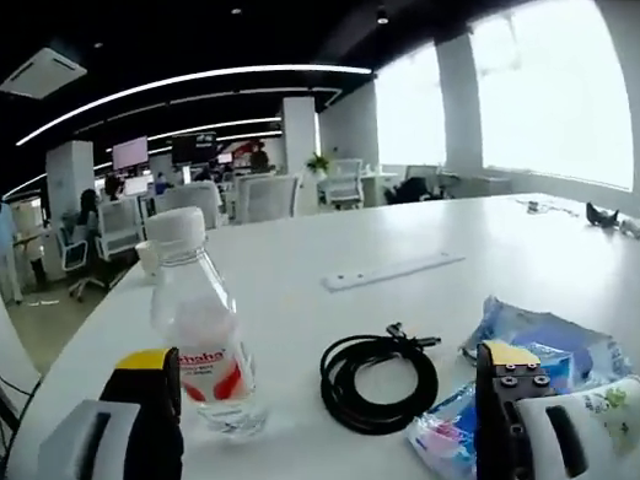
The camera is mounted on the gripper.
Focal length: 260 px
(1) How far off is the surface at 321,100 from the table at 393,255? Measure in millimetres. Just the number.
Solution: 6205
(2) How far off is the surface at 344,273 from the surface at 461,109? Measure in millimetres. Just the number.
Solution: 3052
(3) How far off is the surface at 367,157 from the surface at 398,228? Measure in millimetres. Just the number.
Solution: 4390
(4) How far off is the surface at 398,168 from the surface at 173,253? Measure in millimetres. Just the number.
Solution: 4038
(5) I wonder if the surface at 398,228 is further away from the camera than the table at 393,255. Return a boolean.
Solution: true
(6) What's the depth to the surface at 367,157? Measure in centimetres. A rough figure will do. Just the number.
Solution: 477
